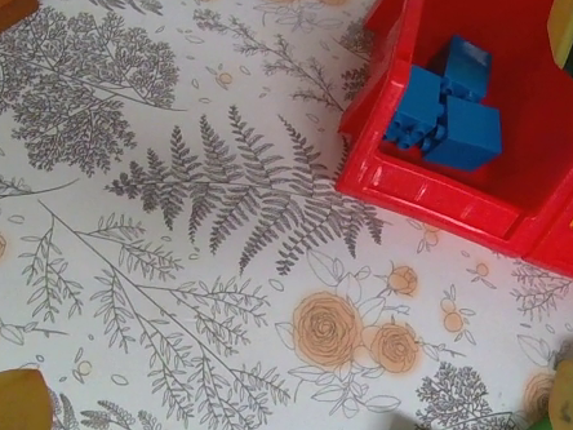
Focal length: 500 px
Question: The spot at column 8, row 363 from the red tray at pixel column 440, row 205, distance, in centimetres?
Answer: 22.8

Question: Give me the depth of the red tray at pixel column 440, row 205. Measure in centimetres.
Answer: 27.9

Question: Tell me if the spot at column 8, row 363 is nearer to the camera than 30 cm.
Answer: yes

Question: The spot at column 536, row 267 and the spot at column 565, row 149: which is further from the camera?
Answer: spot at column 536, row 267

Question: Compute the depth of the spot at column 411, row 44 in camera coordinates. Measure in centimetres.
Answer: 25.4

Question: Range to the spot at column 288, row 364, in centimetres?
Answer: 26.0

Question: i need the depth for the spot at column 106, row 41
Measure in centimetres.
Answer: 29.1

